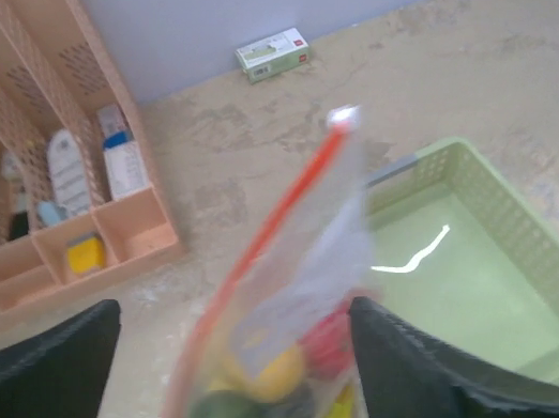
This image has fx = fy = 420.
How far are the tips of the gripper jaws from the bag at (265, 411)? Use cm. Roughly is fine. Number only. 20
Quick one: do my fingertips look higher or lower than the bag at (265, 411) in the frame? higher
